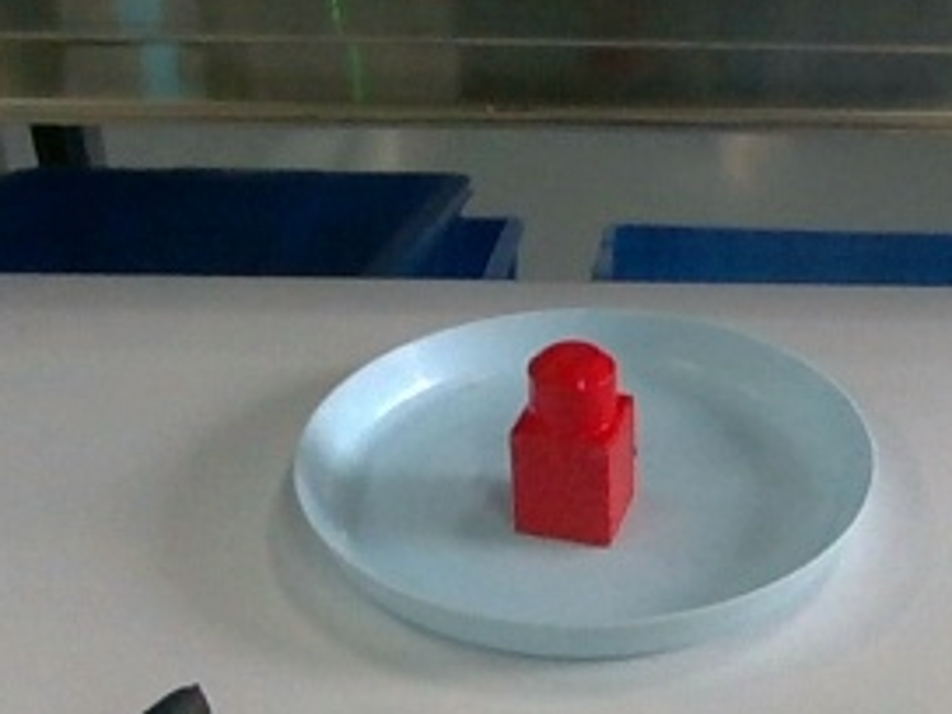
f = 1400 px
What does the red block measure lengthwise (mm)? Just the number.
61

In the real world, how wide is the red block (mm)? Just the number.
38

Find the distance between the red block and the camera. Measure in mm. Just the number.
415

